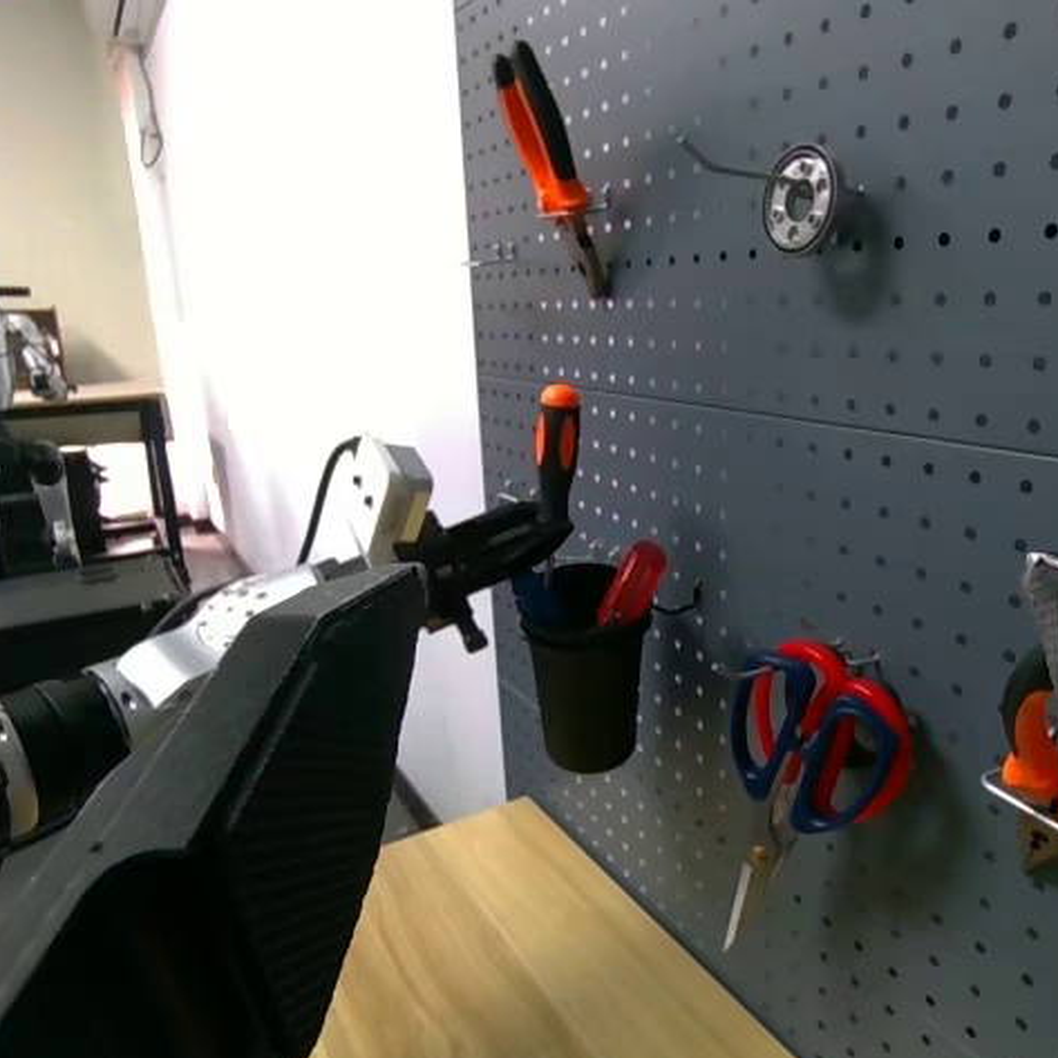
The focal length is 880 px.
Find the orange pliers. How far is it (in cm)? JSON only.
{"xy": [531, 110], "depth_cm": 48.7}
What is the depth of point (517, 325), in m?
0.707
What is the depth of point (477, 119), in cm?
70.2
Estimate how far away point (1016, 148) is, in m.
0.332
